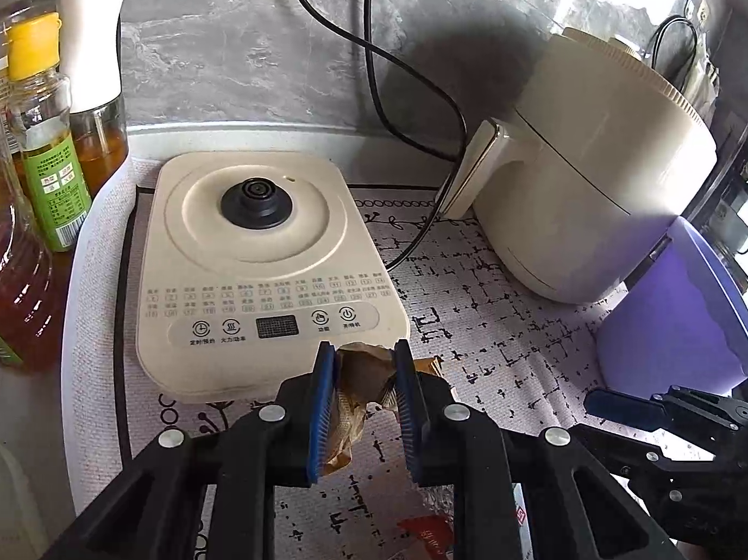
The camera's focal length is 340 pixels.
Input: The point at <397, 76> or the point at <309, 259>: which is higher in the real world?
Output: the point at <397, 76>
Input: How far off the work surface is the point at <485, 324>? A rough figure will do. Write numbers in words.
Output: zero centimetres
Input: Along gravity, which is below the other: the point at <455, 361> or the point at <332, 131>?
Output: the point at <455, 361>
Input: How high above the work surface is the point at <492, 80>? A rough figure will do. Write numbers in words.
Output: fifteen centimetres
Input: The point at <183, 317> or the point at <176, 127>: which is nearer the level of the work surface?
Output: the point at <183, 317>
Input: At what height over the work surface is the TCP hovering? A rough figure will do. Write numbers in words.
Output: eight centimetres
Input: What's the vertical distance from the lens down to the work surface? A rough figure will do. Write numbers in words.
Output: twenty centimetres
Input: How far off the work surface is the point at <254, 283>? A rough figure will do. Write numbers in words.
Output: three centimetres
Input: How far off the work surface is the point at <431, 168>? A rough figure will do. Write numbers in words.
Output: two centimetres
